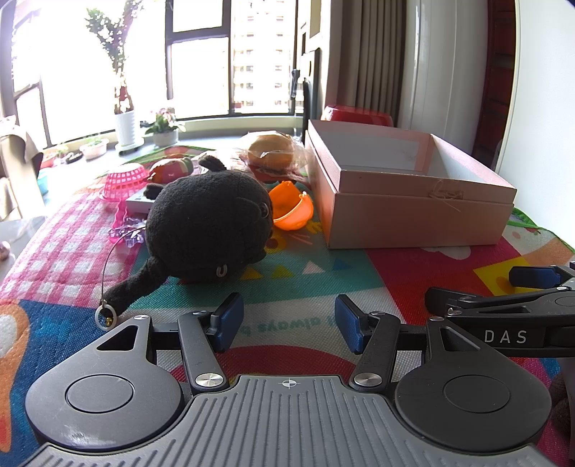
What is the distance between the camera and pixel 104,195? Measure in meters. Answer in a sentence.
Looking through the camera, pixel 104,195 is about 0.274 meters away.
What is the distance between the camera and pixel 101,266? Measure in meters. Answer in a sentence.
Looking through the camera, pixel 101,266 is about 0.184 meters away.
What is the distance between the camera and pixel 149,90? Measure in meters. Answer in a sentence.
Looking through the camera, pixel 149,90 is about 2.358 meters away.
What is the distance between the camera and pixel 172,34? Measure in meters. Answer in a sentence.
Looking through the camera, pixel 172,34 is about 2.043 meters away.
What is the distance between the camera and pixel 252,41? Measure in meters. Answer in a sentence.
Looking through the camera, pixel 252,41 is about 2.255 meters away.
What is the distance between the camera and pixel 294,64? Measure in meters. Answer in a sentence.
Looking through the camera, pixel 294,64 is about 2.380 meters away.
